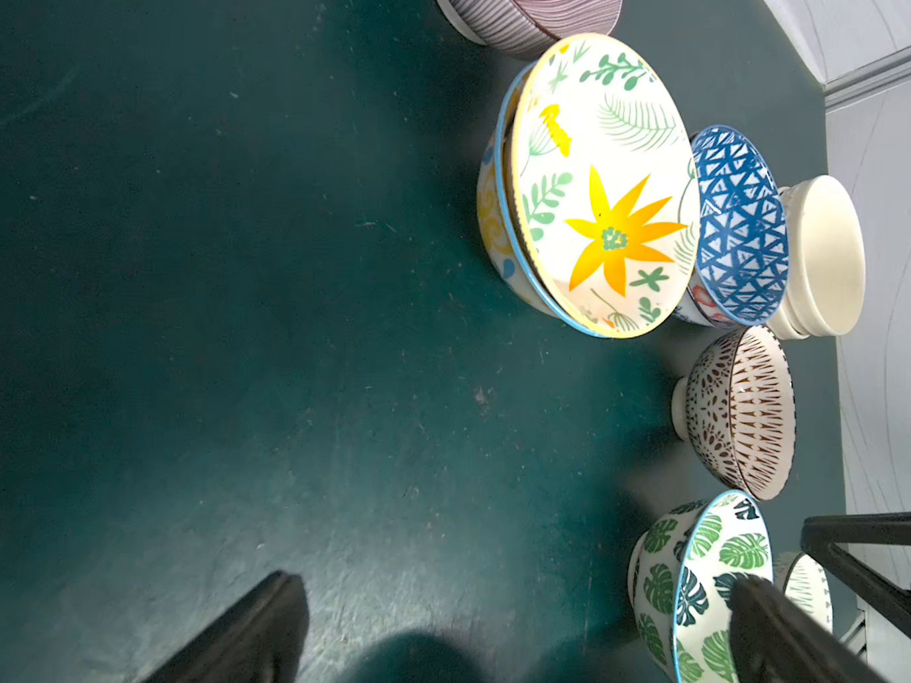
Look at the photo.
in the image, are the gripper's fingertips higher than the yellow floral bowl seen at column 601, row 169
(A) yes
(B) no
B

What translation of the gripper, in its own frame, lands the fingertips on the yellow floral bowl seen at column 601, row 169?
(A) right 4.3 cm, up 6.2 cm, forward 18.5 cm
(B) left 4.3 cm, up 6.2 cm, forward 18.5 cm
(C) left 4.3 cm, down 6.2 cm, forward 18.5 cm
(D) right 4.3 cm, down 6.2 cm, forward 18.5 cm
A

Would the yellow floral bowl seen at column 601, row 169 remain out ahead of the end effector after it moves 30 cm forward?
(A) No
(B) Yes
A

